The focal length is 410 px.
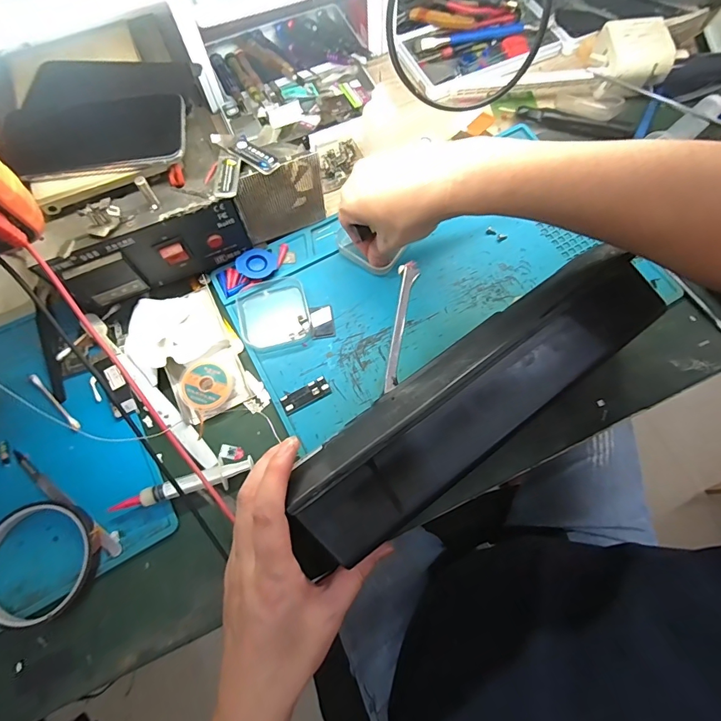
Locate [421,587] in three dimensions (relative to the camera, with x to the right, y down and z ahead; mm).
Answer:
(78, 290, 527)

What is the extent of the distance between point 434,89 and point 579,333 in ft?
1.144

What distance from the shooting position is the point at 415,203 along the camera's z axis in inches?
11.48

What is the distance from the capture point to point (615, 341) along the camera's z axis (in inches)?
12.49

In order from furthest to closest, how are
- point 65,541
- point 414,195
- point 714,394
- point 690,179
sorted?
point 714,394, point 65,541, point 414,195, point 690,179

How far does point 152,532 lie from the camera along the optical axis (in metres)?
0.324

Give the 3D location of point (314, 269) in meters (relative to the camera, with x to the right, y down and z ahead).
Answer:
(-0.045, -0.089, 0.405)

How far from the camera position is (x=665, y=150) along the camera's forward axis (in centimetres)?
23.2

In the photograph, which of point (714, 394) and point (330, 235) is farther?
point (714, 394)

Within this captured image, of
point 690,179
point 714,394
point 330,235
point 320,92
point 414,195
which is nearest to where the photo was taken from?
point 690,179

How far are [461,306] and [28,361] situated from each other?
0.405m

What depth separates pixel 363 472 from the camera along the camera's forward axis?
0.270m

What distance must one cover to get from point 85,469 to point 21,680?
146 millimetres

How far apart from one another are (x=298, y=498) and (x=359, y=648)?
0.378 m

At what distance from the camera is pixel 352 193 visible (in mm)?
321

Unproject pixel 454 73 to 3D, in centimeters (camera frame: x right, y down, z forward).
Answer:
(11.2, -34.2, 49.0)

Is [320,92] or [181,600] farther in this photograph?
[320,92]

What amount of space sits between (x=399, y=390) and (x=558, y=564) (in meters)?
0.232

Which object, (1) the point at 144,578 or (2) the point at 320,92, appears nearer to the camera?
(1) the point at 144,578

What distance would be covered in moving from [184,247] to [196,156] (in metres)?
0.077

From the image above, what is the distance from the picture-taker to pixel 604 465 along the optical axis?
57.4 centimetres

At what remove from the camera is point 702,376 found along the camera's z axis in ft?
1.168

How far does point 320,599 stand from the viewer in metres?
0.267
